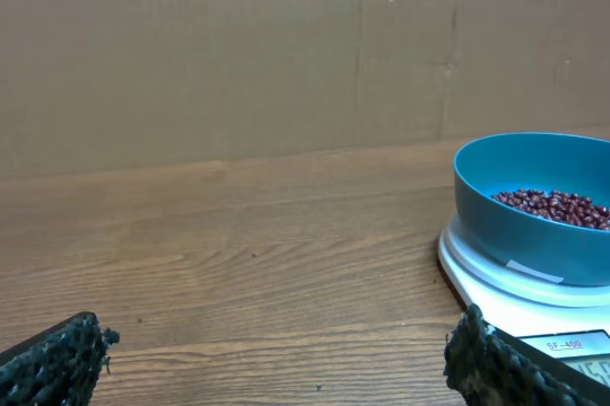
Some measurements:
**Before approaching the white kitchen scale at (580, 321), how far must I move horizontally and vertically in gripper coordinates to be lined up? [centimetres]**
It's 21.2 centimetres to the right and 11.7 centimetres down in the gripper's frame.

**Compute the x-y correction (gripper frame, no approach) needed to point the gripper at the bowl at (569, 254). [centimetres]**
In the gripper's own frame, pointing the fingers straight at the bowl at (569, 254) calls for a shift of 19.0 centimetres to the right and 6.3 centimetres down.

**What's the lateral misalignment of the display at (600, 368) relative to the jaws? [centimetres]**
From here, 20.4 centimetres to the right.

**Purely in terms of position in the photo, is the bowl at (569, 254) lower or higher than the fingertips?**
In the photo, the bowl at (569, 254) appears higher than the fingertips.

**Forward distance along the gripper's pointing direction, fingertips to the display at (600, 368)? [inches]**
Approximately 3.7 inches.

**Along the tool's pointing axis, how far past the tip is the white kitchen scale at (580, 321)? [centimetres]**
That'd be 12.5 centimetres.

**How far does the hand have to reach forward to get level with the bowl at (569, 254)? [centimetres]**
13.1 centimetres along the approach axis.

